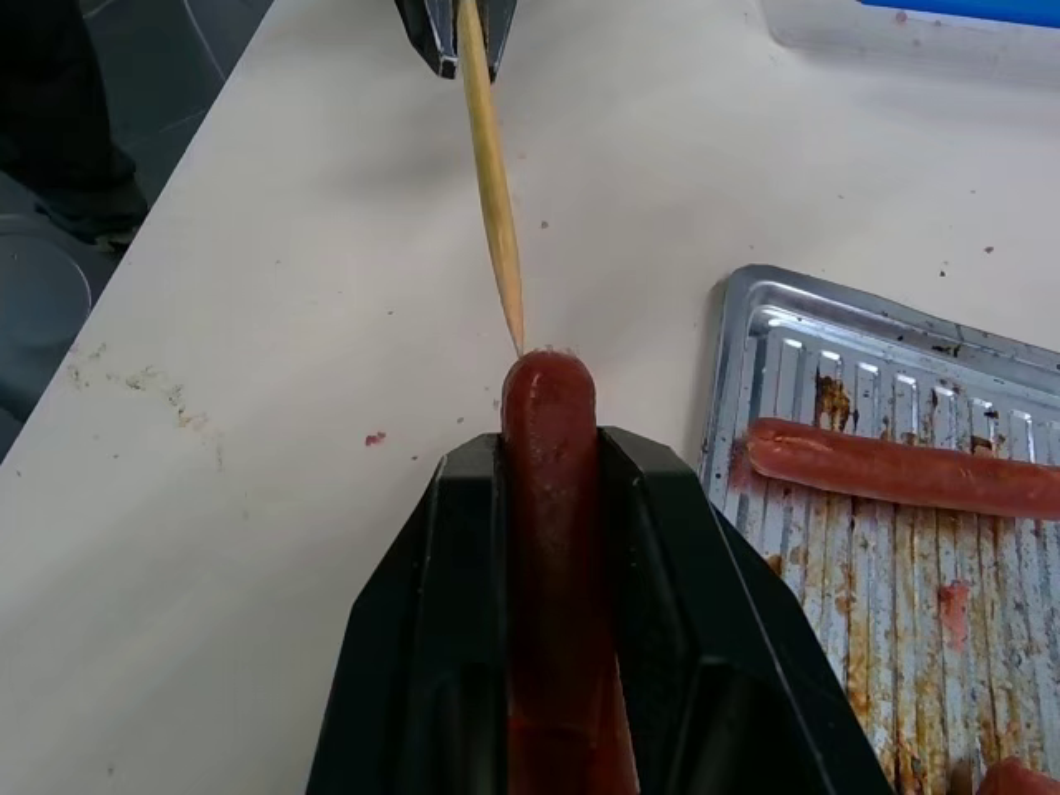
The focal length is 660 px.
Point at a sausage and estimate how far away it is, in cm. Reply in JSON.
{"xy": [785, 451], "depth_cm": 17.3}
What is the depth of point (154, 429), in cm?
17.2
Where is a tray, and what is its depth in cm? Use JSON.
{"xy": [929, 605], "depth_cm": 17.0}
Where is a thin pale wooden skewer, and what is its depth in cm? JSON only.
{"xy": [476, 98], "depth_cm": 12.7}
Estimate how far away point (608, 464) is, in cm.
8.7
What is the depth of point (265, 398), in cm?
18.0
